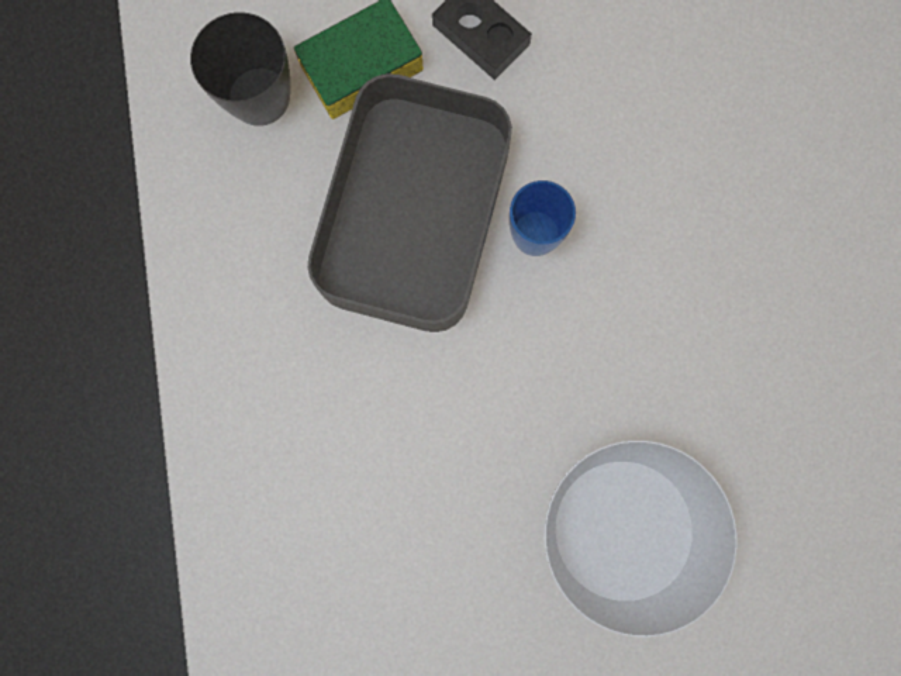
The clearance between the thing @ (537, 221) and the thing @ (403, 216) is 1.6 centimetres.
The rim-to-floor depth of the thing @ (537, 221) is 6.8 centimetres.
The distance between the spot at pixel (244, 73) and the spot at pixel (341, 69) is 10.8 centimetres.
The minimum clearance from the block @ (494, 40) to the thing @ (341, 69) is 3.0 centimetres.
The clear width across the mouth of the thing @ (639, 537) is 15.6 centimetres.
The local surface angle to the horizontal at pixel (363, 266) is 0°.
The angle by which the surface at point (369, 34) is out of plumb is 90°.
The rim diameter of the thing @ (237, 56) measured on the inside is 8.2 centimetres.
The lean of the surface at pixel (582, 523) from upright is 90°.
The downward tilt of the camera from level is 82°.
